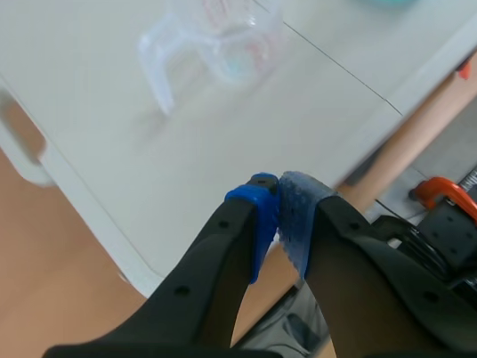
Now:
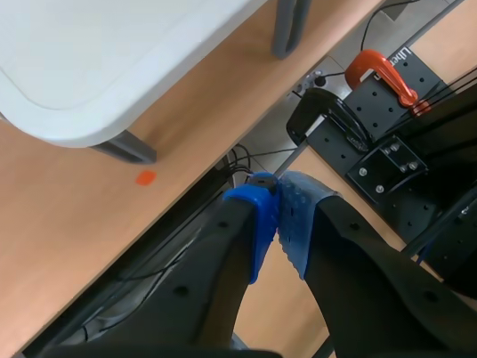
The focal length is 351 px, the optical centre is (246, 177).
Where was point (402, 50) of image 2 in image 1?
[474, 175]
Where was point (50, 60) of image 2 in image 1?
[168, 230]
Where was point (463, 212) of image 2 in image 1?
out of view
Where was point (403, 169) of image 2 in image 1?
out of view
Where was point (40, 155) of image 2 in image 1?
hidden
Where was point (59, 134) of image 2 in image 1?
hidden
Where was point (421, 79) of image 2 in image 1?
out of view
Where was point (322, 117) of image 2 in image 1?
[398, 241]
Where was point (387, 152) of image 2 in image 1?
[473, 284]
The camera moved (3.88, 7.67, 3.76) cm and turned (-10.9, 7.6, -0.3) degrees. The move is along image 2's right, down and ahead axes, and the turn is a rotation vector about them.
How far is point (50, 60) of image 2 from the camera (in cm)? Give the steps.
Match in image 1: (168, 230)
Lens distortion: small
Without the rotation = (168, 230) rotated by (10.9, -7.6, 0.3) degrees = (118, 163)
Shift in y = 163 - 60 = 103 px
Pixels from centre = 163 - 177 = -14 px
Depth = (focal length · move down - pixels from centre · move ahead) / shift = (351 · 7.67 - (-14) · 3.76) / 103 = (2692.17 - (-52.64)) / 103 = 2744.81 / 103 = 26.6 cm
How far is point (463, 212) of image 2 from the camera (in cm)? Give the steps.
Match in image 1: out of view, so can't triangulate
Depth by eye ≈ 44.4 cm
